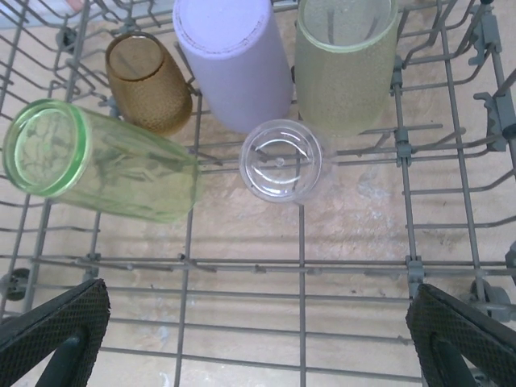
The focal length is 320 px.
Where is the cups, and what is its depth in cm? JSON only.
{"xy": [234, 64], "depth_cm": 19.6}
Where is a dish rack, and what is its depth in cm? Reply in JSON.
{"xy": [299, 264], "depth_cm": 27.6}
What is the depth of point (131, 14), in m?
0.399
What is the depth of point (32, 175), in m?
0.193
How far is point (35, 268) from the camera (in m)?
0.348
